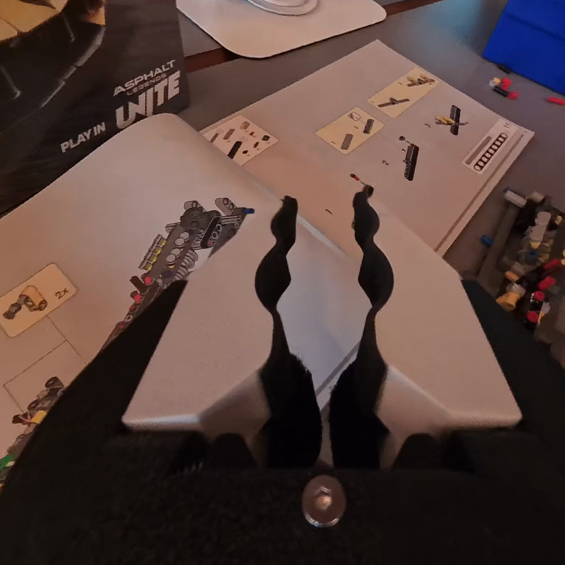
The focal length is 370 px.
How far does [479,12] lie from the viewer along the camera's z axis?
44.2cm

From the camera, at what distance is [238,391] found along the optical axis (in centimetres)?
7.2

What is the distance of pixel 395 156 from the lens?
28.3 cm

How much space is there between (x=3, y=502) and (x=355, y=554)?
1.98 inches

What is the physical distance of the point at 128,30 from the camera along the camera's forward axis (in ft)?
0.686

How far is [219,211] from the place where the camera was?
208 millimetres

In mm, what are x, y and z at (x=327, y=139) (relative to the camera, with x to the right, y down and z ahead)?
(37, -116, 282)

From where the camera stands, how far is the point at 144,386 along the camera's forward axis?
7.5 cm

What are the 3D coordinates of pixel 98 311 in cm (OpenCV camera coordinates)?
(-9.0, 1.3, 20.0)

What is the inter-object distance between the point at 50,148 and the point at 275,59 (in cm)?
21.3

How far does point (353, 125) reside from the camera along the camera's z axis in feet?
0.967

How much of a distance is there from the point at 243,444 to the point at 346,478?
1.8cm

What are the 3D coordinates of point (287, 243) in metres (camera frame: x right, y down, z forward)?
(0.002, -0.014, 0.122)

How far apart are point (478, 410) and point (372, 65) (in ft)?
1.229

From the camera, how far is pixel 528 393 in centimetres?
6.5

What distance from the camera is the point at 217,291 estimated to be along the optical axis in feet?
0.311
